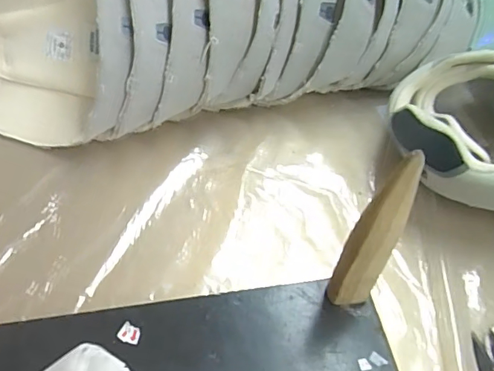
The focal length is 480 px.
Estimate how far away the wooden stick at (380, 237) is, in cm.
30.0
